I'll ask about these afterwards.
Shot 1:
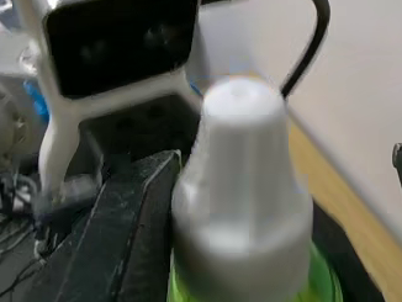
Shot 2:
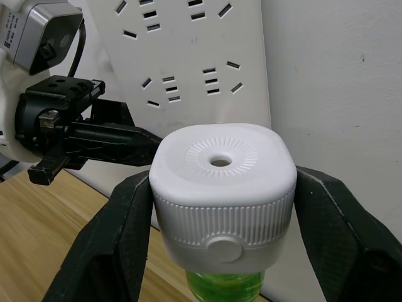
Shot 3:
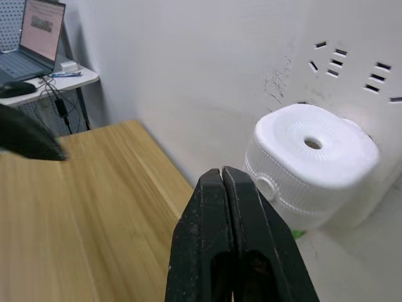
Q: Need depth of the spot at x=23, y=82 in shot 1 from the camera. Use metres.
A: 0.249
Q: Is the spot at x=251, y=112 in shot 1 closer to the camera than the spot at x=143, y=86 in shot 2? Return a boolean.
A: True
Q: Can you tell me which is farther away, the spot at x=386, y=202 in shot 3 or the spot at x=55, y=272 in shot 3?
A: spot at x=55, y=272 in shot 3
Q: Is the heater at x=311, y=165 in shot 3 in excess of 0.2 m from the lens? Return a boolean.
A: False
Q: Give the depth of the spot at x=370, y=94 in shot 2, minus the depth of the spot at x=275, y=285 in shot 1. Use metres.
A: 0.044
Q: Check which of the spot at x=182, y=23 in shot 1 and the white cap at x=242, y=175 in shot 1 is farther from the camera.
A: spot at x=182, y=23 in shot 1
